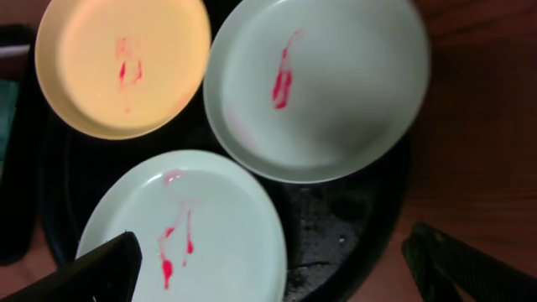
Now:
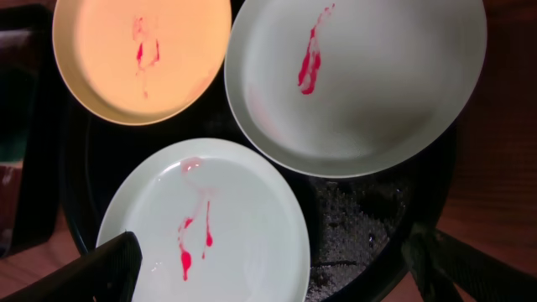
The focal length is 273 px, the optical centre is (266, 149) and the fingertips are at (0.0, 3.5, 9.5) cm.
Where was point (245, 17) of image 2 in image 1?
[223, 40]
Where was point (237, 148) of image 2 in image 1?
[216, 159]
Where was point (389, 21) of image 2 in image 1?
[351, 43]
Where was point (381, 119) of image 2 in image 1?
[347, 129]
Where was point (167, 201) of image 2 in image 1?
[148, 212]
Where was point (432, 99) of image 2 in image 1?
[389, 110]
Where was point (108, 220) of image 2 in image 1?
[89, 231]
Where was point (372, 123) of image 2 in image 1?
[339, 134]
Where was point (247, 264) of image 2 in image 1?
[227, 270]
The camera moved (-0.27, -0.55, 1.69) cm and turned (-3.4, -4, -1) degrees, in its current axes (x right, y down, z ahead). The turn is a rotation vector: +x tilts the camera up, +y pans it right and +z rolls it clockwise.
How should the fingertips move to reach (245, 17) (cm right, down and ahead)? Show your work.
Match in image 1: (223, 40)
Lens distortion: small
Without the rotation = (223, 40) rotated by (3.4, 4, 1) degrees = (244, 21)
Parallax in y = 21 − 17 = 4 px, too small to triangulate
Depth ≈ 22.8 cm
Right of the camera ≈ -1.7 cm
Down from the camera ≈ -11.2 cm
From the fingertips = (right, down, depth) − fingertips = (-1.7, -11.2, 22.8) − (0.0, 3.5, 9.5) = (-1.7, -14.7, 13.3) cm
Would the fingertips close on that exact spot? no
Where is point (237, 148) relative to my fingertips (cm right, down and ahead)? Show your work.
Match in image 1: (216, 159)
Lens distortion: small
Without the rotation = (216, 159) rotated by (3.4, 4, 1) degrees = (235, 142)
Parallax in y = 142 − 148 = -6 px, too small to triangulate
Depth ≈ 22.4 cm
Right of the camera = (x − centre x) × depth ÷ focal length = (237 − 266) × 22.4 ÷ 273 = -2.4 cm
Down from the camera = (y − centre y) × depth ÷ focal length = (148 − 149) × 22.4 ÷ 273 = -0.1 cm
From the fingertips = (right, down, depth) − fingertips = (-2.4, -0.1, 22.4) − (0.0, 3.5, 9.5) = (-2.4, -3.6, 12.9) cm
Would the fingertips close on that exact spot? no
